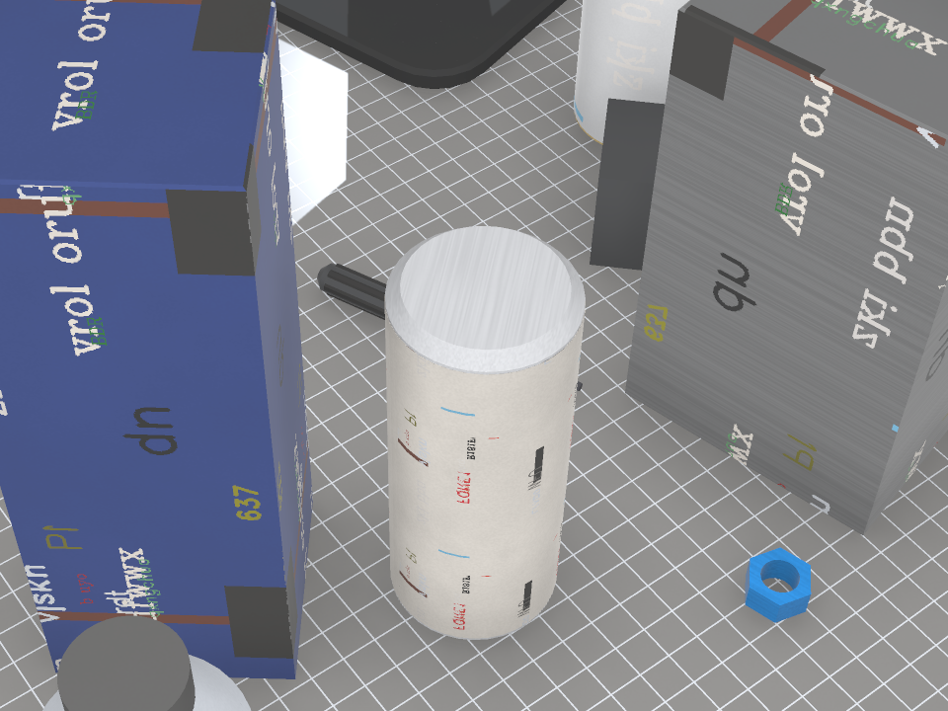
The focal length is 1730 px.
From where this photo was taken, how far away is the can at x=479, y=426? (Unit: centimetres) 45.5
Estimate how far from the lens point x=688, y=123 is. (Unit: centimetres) 50.5
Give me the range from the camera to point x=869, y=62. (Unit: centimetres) 46.7
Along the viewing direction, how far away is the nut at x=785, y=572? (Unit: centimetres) 55.2
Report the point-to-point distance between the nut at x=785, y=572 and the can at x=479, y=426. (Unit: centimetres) 14.7
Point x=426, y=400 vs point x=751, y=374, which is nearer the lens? point x=426, y=400
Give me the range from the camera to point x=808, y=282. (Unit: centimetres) 51.3
